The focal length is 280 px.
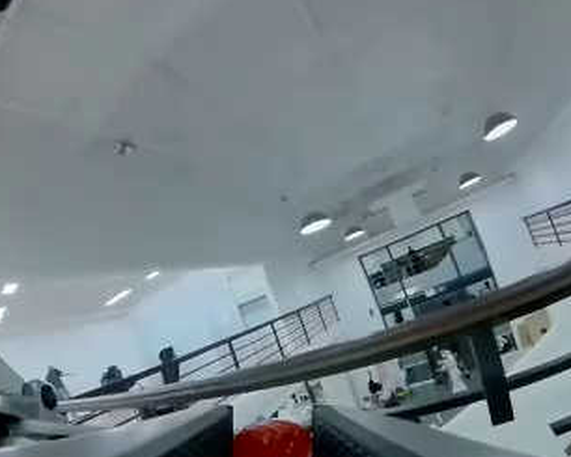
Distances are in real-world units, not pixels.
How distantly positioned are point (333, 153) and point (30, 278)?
476.7 cm

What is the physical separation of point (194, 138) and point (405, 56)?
3.006 m

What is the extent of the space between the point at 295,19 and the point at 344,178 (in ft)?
11.628

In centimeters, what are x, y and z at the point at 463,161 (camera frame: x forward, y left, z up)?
(585.5, -398.1, 160.0)

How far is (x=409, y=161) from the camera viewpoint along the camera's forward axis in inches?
235.79

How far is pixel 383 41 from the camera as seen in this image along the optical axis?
3218mm

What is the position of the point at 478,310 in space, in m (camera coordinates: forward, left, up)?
(0.588, -0.466, -0.182)

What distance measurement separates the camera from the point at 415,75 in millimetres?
3809

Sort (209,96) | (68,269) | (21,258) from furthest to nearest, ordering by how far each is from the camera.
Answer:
(209,96) → (68,269) → (21,258)

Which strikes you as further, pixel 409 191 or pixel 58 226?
pixel 409 191

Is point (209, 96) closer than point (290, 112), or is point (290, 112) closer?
point (209, 96)

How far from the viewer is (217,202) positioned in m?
4.473

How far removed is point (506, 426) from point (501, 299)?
289 mm

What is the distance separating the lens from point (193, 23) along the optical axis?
2.322 metres

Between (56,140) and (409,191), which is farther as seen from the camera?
(409,191)

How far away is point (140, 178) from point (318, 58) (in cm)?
264.7

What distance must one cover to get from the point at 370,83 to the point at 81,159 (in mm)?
3847

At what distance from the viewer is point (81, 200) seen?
9.234 feet

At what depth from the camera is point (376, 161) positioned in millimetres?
5672

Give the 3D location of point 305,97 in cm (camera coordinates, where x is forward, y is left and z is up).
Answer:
(372.8, -26.8, 176.3)

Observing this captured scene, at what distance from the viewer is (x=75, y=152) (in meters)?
2.810

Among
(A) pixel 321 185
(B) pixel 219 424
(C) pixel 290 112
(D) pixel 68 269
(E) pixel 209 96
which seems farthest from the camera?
(A) pixel 321 185

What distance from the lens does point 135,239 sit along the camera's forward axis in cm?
330.6
